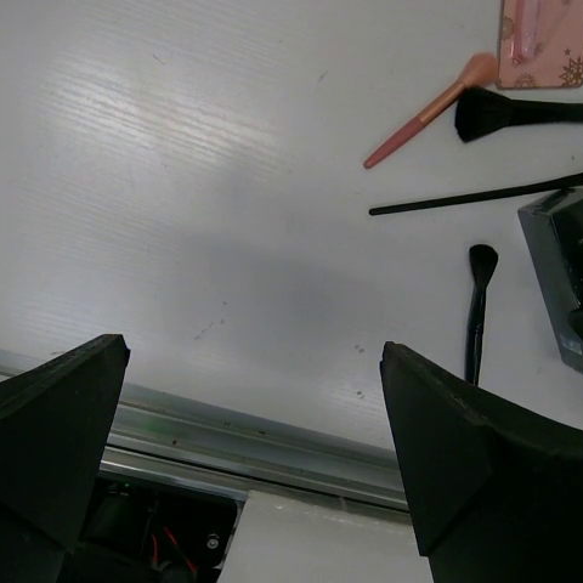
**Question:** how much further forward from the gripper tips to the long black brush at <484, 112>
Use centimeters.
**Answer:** The long black brush at <484, 112> is 24.7 cm ahead.

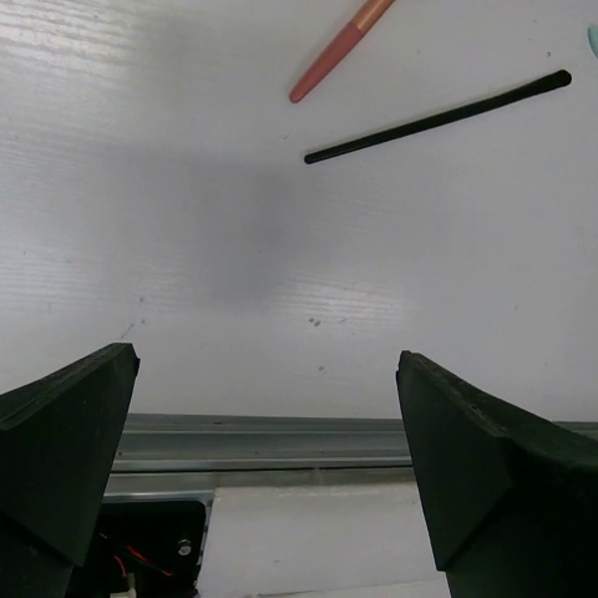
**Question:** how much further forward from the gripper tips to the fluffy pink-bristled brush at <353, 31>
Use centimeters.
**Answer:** The fluffy pink-bristled brush at <353, 31> is 19.9 cm ahead.

